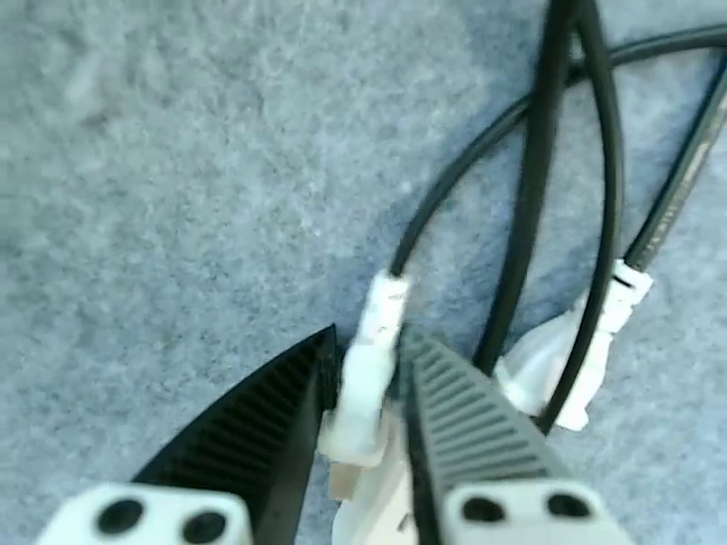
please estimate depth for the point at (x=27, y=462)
Looks like 0.134m.
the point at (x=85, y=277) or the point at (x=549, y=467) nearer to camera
The point at (x=549, y=467) is nearer.
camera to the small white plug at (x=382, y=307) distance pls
The small white plug at (x=382, y=307) sits about 0.110m away.
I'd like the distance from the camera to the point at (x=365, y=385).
About 0.113m.
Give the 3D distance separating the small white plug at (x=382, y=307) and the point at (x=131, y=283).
roughly 0.054m
